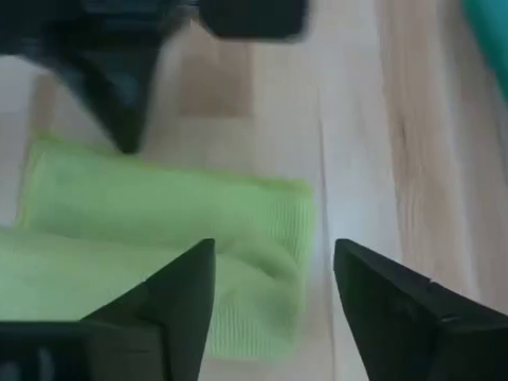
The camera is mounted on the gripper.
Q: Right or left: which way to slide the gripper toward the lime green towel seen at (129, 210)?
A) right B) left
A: B
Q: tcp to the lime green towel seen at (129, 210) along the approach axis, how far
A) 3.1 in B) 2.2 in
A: A
